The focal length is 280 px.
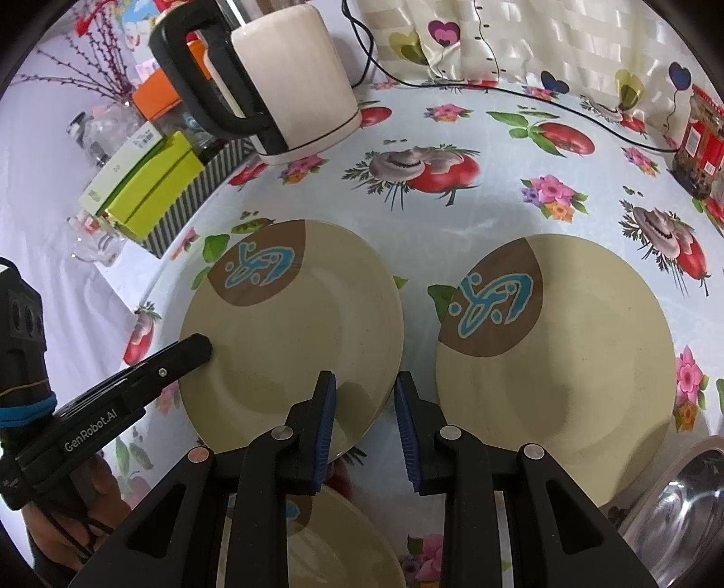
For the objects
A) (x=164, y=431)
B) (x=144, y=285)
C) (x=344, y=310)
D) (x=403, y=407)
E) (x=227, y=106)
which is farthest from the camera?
(x=144, y=285)

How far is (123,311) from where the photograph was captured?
0.938 ft

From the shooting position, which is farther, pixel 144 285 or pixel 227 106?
pixel 144 285

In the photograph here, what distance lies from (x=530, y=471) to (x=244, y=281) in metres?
0.19

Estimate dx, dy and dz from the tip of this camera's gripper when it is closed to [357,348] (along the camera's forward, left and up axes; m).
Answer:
(0.010, 0.003, 0.016)

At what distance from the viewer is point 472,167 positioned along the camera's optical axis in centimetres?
19.9

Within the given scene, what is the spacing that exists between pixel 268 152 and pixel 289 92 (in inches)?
3.16

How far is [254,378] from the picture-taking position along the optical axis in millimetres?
154

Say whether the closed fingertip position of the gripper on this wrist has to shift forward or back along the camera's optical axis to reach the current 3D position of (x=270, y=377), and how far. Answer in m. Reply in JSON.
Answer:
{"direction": "forward", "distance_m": 0.023}

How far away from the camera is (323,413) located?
0.09 metres

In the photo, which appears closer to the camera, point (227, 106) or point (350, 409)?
point (350, 409)

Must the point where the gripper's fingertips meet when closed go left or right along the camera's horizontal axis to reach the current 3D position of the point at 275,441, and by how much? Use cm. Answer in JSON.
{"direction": "left", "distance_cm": 2.7}

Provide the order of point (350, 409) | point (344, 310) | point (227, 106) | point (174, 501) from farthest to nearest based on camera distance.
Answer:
point (227, 106), point (344, 310), point (350, 409), point (174, 501)

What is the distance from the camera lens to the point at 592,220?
0.14m

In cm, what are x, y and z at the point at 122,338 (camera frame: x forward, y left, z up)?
(25.3, 30.0, -3.9)

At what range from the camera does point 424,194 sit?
19.8cm

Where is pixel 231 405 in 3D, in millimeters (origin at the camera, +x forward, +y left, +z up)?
(147, 78, -59)

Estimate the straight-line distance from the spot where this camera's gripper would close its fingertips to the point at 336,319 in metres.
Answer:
0.04

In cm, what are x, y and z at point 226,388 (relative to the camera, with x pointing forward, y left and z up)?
(15.2, 8.3, -5.0)

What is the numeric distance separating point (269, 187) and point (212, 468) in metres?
0.28

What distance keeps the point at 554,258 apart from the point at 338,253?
12.7 centimetres

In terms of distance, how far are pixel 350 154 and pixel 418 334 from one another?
0.20 m

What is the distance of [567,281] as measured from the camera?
124 millimetres

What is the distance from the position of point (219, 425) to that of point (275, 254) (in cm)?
11.5

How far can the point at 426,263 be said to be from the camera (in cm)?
17.0

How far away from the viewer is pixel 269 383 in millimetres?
151

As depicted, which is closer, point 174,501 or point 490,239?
point 174,501
